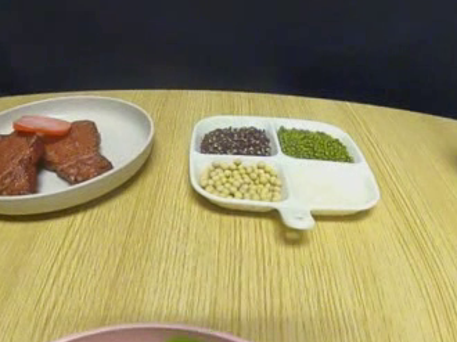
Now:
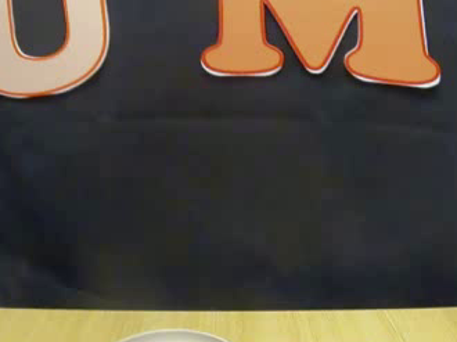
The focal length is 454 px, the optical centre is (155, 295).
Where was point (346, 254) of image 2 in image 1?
[300, 46]
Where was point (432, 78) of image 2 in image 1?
out of view
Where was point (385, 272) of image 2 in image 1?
[348, 71]
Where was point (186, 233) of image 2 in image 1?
[111, 22]
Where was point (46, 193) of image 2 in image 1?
out of view
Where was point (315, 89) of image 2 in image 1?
out of view
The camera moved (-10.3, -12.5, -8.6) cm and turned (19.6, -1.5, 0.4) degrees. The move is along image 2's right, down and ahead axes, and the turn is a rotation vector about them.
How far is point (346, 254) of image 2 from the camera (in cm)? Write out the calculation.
Match in image 1: (300, 46)
Lens distortion: too large to triangulate
Estimated depth ≈ 70.9 cm
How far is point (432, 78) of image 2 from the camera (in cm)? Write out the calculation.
Match in image 1: out of view, so can't triangulate
Estimated depth ≈ 50.9 cm
